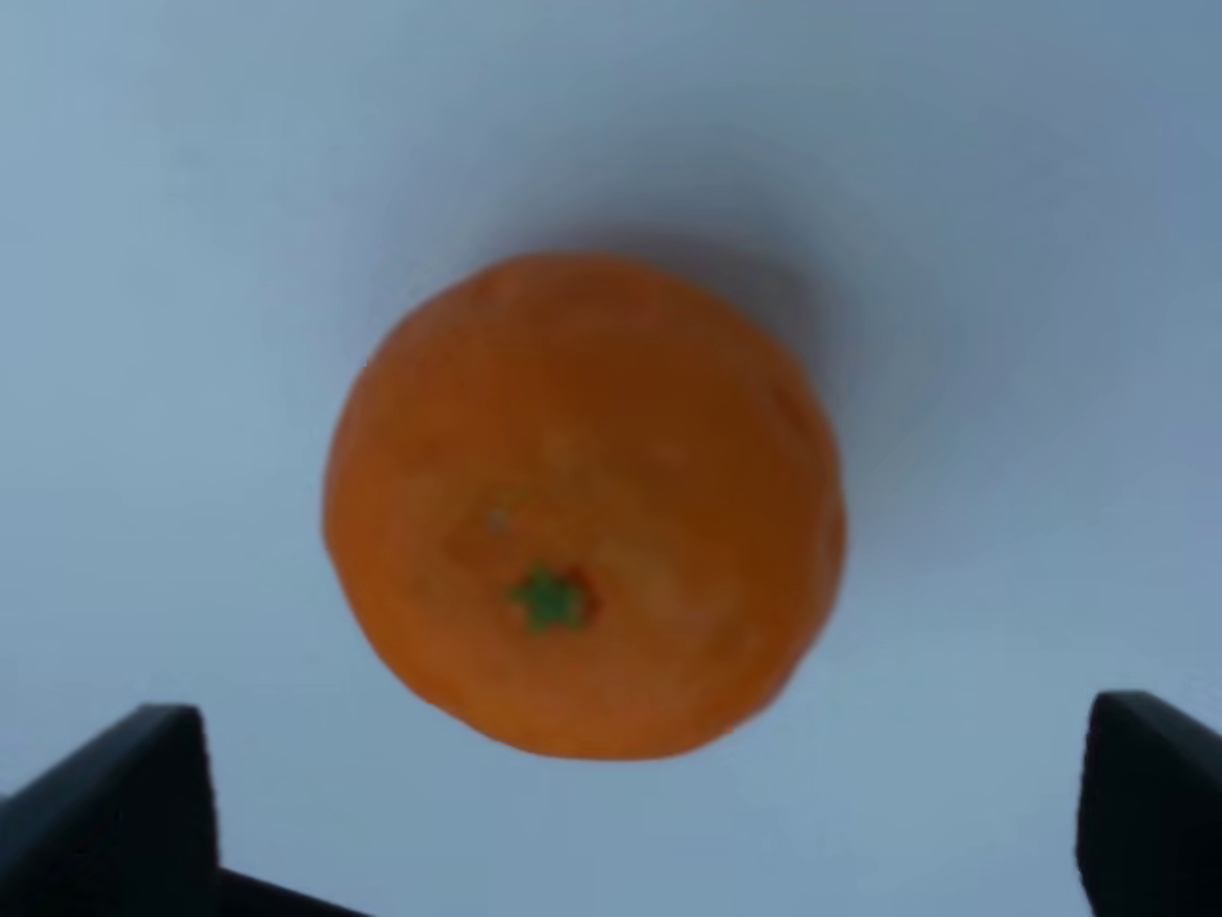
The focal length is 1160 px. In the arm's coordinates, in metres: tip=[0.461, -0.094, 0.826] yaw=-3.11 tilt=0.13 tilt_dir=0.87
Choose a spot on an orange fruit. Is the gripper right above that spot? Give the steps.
Orange fruit: at (583, 509)
Where the gripper would land: (649, 574)
Offset right in the picture ≈ -0.009 m
Offset up in the picture ≈ 0.008 m
Picture right, in the arm's axes = (cos(yaw), sin(yaw)) = (cos(-3.11), sin(-3.11)) = (-1.000, -0.032)
Picture up, in the arm's axes = (-sin(yaw), cos(yaw)) = (0.032, -1.000)
Move = offset right * picture right + offset up * picture up = -0.009 * (-1.000, -0.032) + 0.008 * (0.032, -1.000) = (0.009, -0.008) m
New position = tip + move = (0.461, -0.094) + (0.009, -0.008) = (0.470, -0.102) m
Distance to move = sqrt(0.009^2 + (-0.008)^2) = 0.012 m
Lined up (within 0.02 m)? 0.012 < 0.02, so yes
